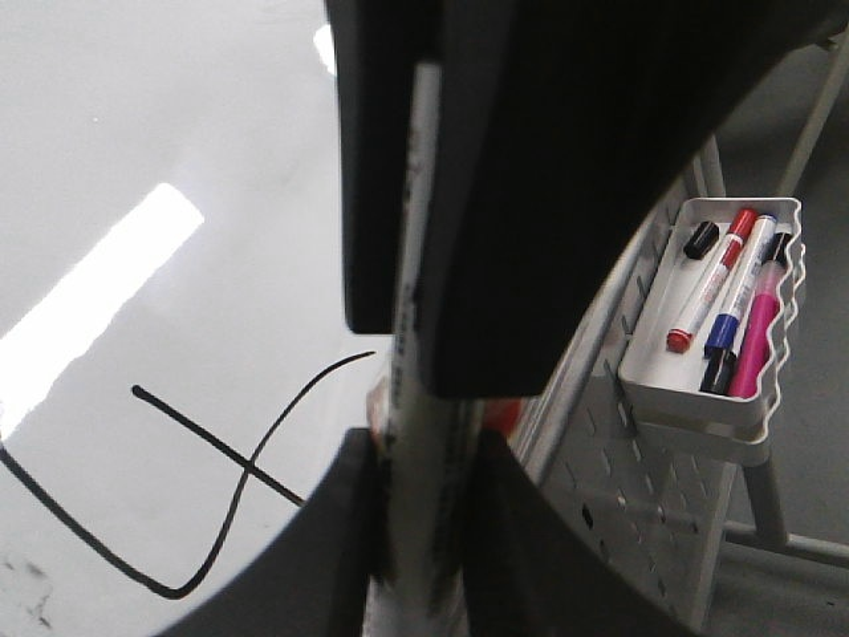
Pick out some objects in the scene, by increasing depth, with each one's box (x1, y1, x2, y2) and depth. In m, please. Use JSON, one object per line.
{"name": "pink marker", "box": [727, 232, 792, 398], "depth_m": 0.422}
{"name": "black marker cap", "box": [699, 349, 736, 395], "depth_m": 0.431}
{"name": "white metal tray", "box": [618, 198, 805, 464], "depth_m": 0.446}
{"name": "blue marker", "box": [704, 214, 777, 357], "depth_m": 0.464}
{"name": "red marker", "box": [666, 208, 759, 353], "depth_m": 0.478}
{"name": "black marker cap", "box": [763, 232, 792, 268], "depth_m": 0.491}
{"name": "black marker cap", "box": [683, 220, 719, 260], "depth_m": 0.526}

